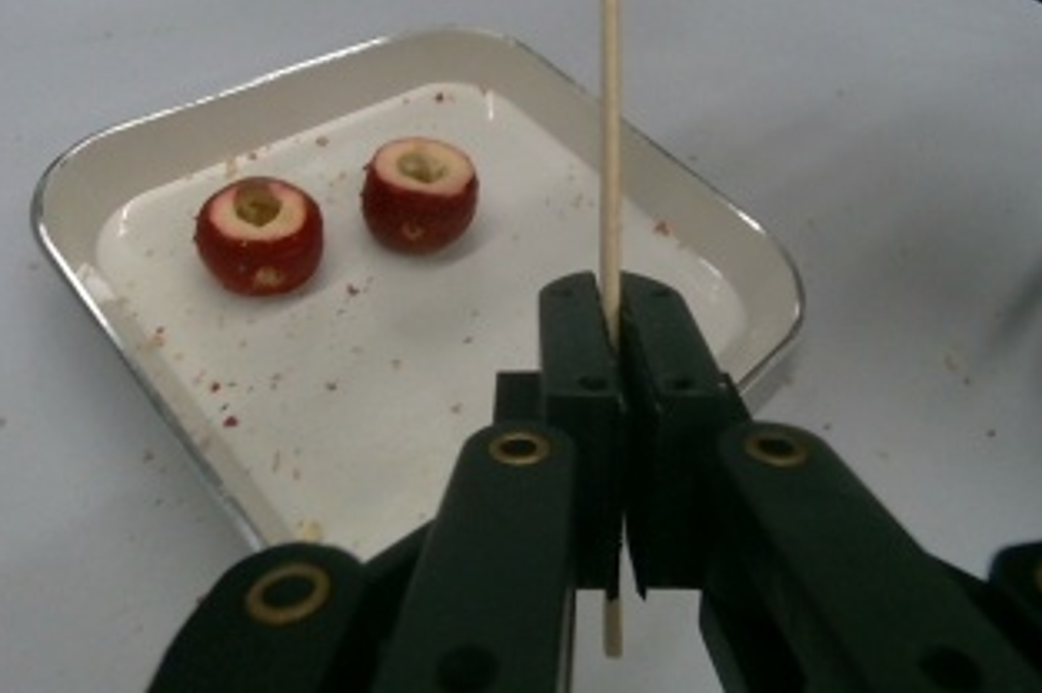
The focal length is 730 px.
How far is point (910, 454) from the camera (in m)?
0.187
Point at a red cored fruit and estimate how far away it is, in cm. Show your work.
Location: (261, 218)
Edge pixels: (198, 236), (321, 236)
Size in pixels = 321 - 198 = 123 px
Physical size: about 2.7 cm
Depth = focal length * physical size / size in pixels = 730 * 2.7 / 123 = 16.0 cm
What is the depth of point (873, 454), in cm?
18.4
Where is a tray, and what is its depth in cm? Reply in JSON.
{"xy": [321, 388], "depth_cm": 16.3}
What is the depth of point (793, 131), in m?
0.272
